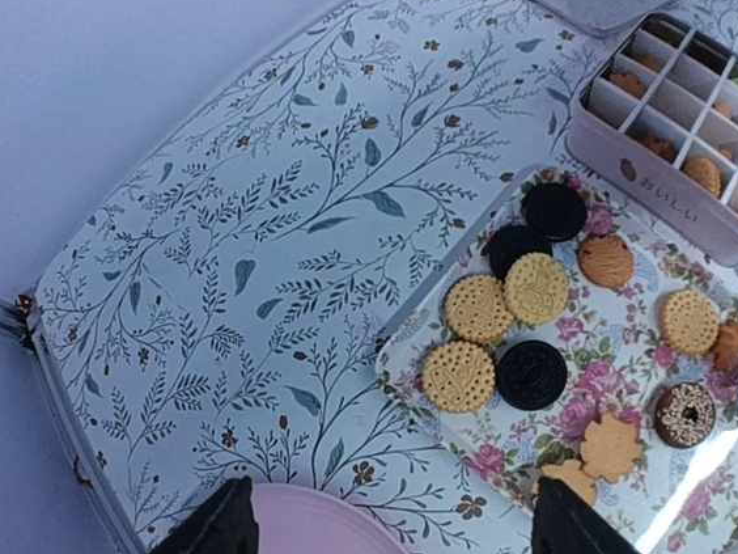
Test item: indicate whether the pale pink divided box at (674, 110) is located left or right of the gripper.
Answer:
Right.
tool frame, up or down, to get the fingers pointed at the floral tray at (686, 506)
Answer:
Down.
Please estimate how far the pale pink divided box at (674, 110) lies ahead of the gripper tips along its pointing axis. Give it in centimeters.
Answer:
27 centimeters.
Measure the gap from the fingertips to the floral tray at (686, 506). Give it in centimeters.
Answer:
26 centimeters.
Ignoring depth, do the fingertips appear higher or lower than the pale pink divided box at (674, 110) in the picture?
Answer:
Lower.
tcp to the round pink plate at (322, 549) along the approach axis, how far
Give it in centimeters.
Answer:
10 centimeters.
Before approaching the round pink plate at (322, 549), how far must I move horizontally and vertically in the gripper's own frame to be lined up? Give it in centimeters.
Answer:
Left 5 centimeters, down 19 centimeters.
